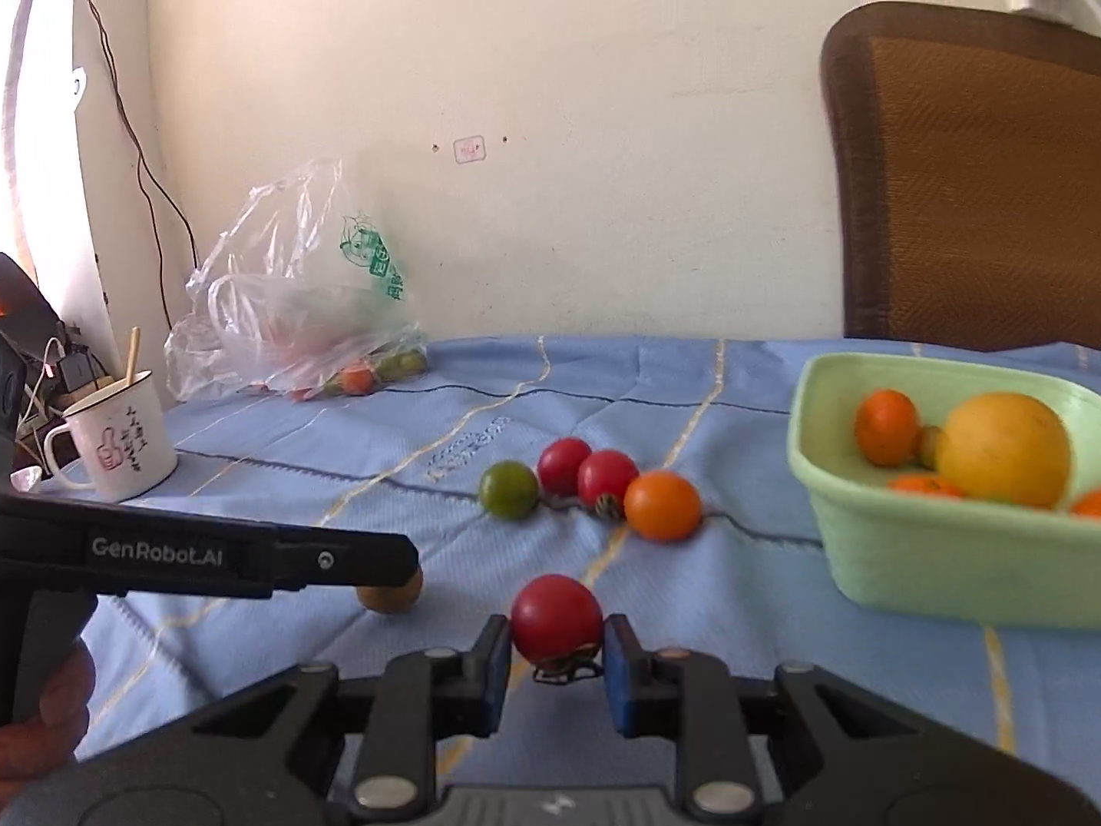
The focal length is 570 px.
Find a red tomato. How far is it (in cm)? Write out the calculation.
Pixel: (557, 619)
Edges: (541, 576), (567, 656)
Size in the image = sqrt((567 - 541)^2 + (656 - 576)^2) = 84 px
Actual size: about 2.2 cm
Depth = focal length * actual size / size in the image = 570 * 2.2 / 84 = 14.9 cm
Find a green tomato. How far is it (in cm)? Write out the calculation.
Pixel: (510, 489)
Edges: (477, 490), (540, 490)
Size in the image = 540 - 477 = 63 px
Actual size: about 2.8 cm
Depth = focal length * actual size / size in the image = 570 * 2.8 / 63 = 25.3 cm
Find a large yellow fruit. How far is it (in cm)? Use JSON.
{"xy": [1003, 448], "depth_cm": 16.2}
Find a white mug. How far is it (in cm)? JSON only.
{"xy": [118, 439], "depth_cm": 35.3}
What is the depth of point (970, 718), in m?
0.125
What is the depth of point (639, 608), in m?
0.198
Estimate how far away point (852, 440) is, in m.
0.268
